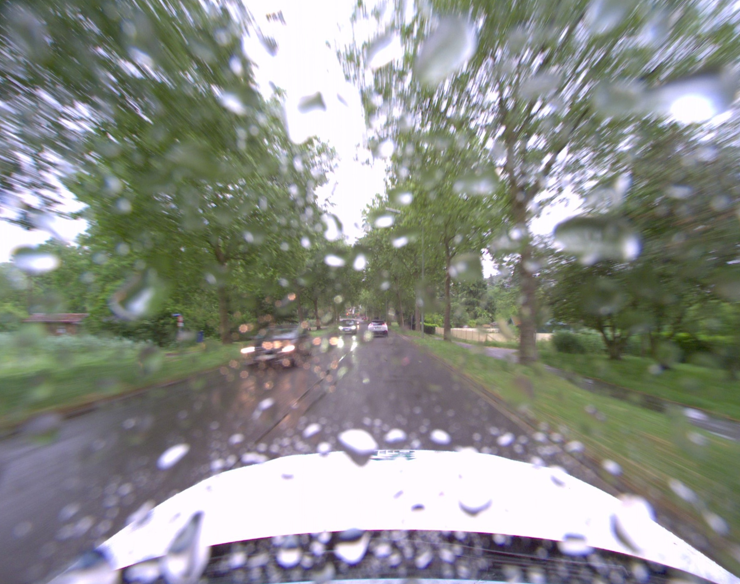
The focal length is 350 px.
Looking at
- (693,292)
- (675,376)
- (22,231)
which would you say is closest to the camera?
(22,231)

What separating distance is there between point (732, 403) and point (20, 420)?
1761cm

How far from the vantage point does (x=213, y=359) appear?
12691 mm

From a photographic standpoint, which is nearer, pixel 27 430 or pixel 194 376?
pixel 27 430

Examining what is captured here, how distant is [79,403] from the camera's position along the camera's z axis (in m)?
6.39

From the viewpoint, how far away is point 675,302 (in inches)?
687

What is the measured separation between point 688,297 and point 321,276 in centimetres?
3305

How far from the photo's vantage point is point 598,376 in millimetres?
15399

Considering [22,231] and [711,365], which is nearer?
[22,231]

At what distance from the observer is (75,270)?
32.0m

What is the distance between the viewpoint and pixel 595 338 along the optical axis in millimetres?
26935

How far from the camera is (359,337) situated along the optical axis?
30100 mm

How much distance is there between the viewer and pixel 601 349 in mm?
26540

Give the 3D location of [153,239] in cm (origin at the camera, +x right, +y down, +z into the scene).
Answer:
(-1078, -254, 1806)

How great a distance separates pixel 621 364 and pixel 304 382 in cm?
1892

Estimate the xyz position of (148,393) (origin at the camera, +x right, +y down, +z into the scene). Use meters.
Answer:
(-5.08, 2.33, 8.04)

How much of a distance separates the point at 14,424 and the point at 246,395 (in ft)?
20.9

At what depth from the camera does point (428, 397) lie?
675 cm

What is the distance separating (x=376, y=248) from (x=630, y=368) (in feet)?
93.0

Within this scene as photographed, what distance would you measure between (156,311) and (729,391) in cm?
3700

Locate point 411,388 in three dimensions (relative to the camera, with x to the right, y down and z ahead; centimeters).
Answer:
(91, 211, 747)

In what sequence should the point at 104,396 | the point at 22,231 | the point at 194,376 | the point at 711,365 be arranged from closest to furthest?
the point at 104,396
the point at 194,376
the point at 22,231
the point at 711,365

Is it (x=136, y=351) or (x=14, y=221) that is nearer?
(x=14, y=221)
